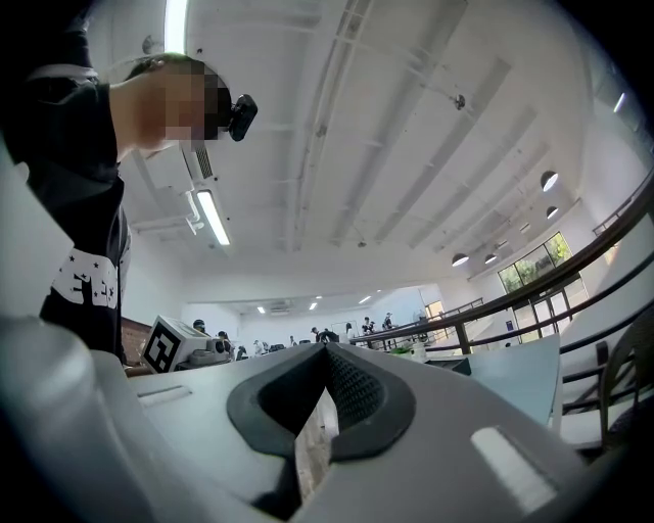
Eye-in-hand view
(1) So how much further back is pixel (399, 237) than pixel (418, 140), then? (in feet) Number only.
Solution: 8.7
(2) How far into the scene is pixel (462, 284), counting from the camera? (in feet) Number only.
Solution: 16.9
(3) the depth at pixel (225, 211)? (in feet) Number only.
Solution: 8.5
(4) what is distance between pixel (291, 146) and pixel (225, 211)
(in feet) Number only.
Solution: 5.8
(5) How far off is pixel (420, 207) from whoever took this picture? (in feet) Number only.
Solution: 12.2
